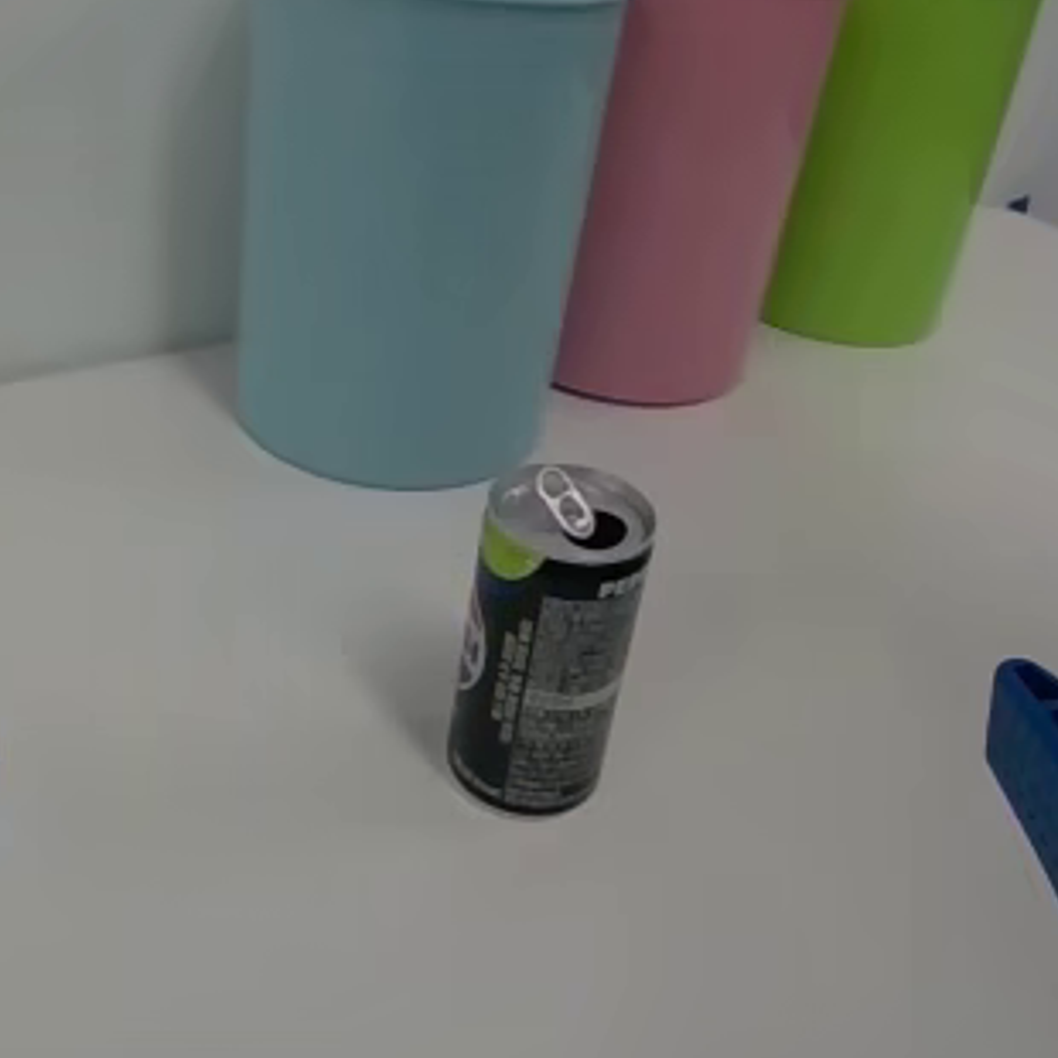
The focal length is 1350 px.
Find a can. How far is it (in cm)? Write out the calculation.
Location: (551, 636)
Endpoints: (520, 815), (579, 469)
Apparent size = sqrt((579 - 520)**2 + (815 - 469)**2) = 351 px
Actual size ~ 11.3 cm
Distance = focal length * actual size / apparent size = 1350 * 11.3 / 351 = 43.5 cm
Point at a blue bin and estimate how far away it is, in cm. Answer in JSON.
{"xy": [418, 196], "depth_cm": 54.0}
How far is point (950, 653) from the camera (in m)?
0.540
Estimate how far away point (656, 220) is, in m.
0.655
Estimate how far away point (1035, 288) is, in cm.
94.2
